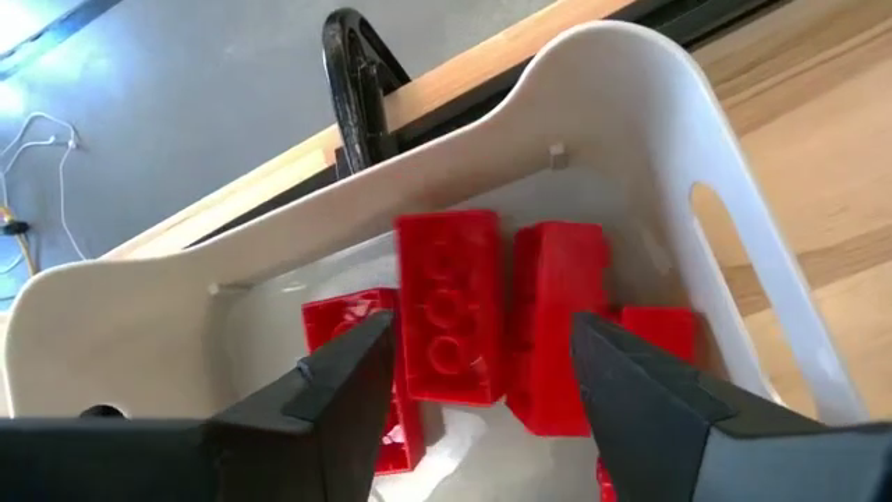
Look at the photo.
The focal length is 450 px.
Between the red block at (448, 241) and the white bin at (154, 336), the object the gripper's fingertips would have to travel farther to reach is the white bin.
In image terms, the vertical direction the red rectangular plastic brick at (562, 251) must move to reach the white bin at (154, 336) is down.
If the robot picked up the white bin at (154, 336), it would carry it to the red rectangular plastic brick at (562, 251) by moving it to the right in the frame.
